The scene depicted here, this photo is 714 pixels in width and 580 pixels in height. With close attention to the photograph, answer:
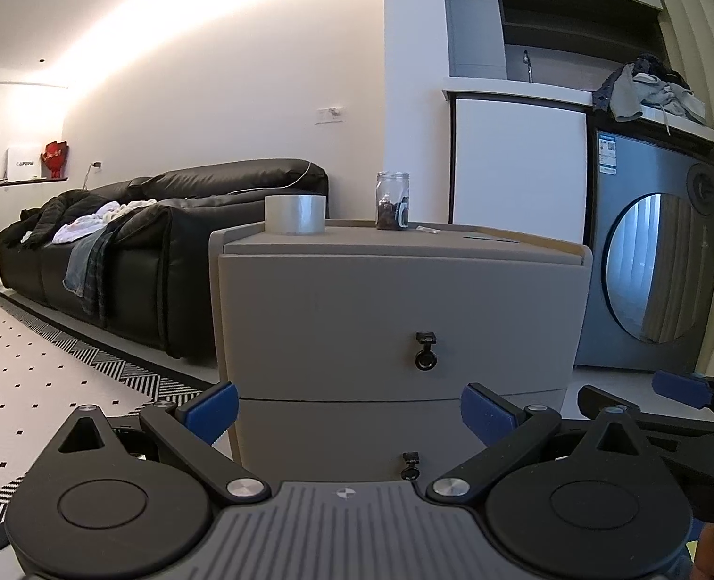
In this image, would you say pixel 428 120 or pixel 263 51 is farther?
pixel 263 51

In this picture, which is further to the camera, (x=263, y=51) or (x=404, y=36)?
(x=263, y=51)

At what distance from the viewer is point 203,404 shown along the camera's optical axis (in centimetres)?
10.5

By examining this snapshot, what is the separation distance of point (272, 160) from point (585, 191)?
4.578 ft

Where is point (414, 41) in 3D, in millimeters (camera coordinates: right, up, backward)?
(228, 965, -1106)

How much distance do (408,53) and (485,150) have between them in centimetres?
51.4

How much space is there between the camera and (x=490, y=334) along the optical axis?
13.94 inches

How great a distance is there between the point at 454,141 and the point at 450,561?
3.974ft

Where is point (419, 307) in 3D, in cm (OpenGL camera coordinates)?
(6.1, -1.7, -34.3)

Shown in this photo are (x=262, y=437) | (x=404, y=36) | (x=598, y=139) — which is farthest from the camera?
(x=404, y=36)

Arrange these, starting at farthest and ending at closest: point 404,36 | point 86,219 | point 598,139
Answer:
1. point 86,219
2. point 404,36
3. point 598,139

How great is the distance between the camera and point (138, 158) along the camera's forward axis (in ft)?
7.55

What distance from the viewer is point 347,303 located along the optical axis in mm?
337

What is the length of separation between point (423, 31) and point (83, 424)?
149.5cm

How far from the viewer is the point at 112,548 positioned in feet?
0.11

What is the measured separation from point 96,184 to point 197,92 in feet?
4.97

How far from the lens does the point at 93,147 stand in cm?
252.2

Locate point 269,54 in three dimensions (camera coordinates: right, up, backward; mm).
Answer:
(-537, 1467, -1791)

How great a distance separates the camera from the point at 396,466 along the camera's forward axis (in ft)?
1.27

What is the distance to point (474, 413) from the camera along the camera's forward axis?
0.399 feet

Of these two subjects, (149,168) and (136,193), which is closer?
(136,193)

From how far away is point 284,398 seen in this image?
35.6cm

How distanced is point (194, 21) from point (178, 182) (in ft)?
4.67
